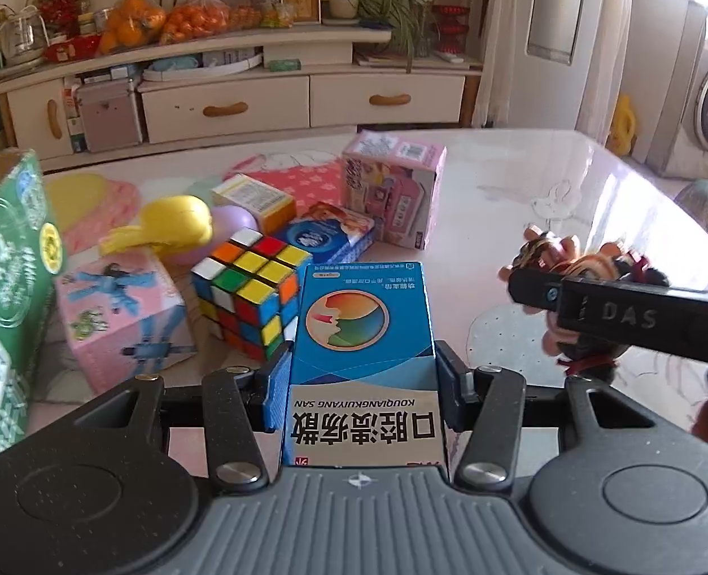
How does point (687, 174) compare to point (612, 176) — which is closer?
point (612, 176)

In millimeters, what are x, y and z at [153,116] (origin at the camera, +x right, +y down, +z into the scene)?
(-631, -519, 1134)

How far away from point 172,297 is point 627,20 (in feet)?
5.246

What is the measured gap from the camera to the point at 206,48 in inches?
41.34

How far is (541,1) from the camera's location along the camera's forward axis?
1.031 meters

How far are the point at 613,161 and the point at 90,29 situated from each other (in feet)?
4.966

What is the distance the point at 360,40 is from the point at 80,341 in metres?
1.241

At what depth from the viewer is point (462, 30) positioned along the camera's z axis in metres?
1.302

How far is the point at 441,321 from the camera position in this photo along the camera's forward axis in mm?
266

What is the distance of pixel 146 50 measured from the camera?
3.235ft

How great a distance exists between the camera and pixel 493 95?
1.289m

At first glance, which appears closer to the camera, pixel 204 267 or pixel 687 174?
pixel 204 267

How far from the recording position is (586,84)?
1183mm

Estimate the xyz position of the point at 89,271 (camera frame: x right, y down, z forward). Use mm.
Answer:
(-159, -7, 219)

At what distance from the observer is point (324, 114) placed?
126.0 centimetres

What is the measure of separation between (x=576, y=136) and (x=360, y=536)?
2.029 feet

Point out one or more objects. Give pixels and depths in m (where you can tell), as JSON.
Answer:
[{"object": "pink cube box", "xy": [122, 315], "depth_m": 0.198}, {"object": "blue tissue packet", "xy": [326, 236], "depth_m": 0.279}, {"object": "yellow toy", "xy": [173, 225], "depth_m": 0.236}, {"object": "blue medicine box", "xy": [363, 343]}, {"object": "table", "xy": [529, 208], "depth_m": 0.369}]

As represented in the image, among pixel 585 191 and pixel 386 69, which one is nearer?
pixel 585 191
